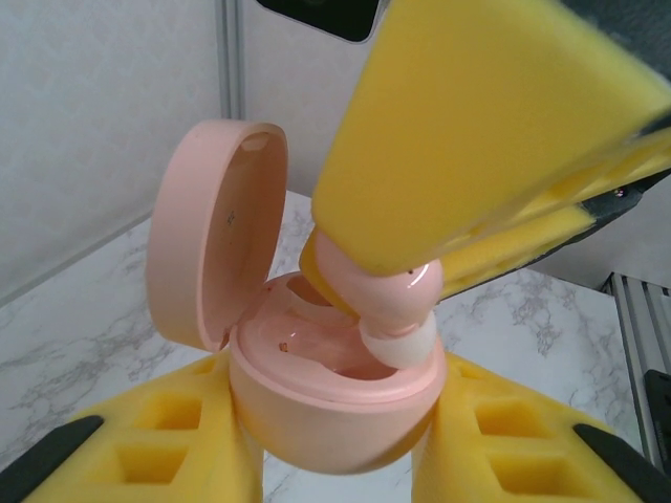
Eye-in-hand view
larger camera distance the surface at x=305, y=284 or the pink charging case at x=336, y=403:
The surface at x=305, y=284.
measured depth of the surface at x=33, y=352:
43.4 centimeters.
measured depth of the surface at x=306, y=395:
6.9 centimeters.
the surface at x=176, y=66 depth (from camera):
65.0 centimeters.
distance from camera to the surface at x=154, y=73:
61.4 centimeters.
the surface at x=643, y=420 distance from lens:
44.6 centimeters.
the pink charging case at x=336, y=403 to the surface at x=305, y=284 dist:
2.9 centimeters.
